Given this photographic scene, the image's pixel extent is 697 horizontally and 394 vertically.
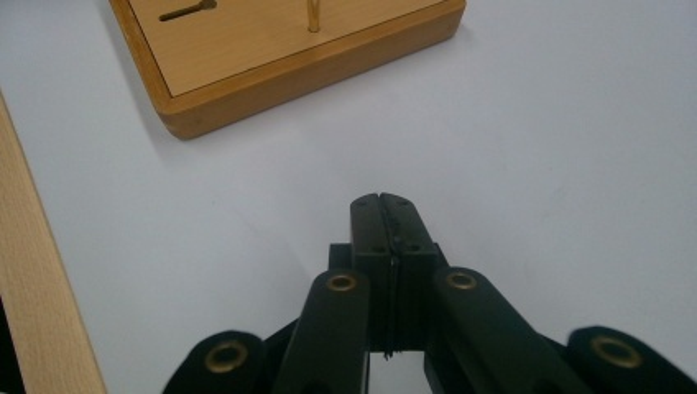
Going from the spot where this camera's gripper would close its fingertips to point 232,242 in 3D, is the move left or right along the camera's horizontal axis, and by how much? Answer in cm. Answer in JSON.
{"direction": "left", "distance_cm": 5.9}

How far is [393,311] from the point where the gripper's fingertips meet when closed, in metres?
0.04

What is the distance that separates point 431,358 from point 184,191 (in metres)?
0.14

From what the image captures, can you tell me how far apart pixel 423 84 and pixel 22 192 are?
0.674 ft

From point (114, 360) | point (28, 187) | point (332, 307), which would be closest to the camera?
point (332, 307)

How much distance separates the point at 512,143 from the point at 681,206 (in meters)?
0.09

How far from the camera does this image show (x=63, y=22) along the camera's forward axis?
205 mm

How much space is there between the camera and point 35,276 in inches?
5.98

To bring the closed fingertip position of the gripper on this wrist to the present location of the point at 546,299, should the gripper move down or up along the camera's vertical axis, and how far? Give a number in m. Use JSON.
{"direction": "down", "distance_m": 0.037}

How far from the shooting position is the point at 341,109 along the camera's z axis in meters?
0.19

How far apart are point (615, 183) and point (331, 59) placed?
156 mm

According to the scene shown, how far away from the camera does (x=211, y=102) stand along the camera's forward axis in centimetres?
16.7

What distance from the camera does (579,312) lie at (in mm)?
149

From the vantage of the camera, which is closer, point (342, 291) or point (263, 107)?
point (342, 291)

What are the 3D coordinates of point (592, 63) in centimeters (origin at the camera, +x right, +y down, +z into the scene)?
(14.7, -8.0, 21.3)

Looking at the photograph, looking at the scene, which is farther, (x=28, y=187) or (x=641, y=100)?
(x=641, y=100)

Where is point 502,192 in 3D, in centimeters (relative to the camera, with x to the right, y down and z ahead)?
(7.4, -0.2, 17.1)

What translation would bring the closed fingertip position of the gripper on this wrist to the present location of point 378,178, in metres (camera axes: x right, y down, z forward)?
(0.006, -0.015, 0.059)

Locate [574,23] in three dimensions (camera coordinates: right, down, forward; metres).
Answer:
(0.146, -0.112, 0.229)

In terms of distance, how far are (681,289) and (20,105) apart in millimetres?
323

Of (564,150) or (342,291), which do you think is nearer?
(342,291)

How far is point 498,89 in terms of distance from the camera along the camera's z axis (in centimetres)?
20.0

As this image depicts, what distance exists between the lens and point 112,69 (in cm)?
19.2

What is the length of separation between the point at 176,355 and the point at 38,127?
13.5cm

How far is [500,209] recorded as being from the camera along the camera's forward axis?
0.548 ft

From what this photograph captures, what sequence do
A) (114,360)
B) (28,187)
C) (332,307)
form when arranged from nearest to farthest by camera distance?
(332,307) < (114,360) < (28,187)

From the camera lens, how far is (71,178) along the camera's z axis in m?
0.17
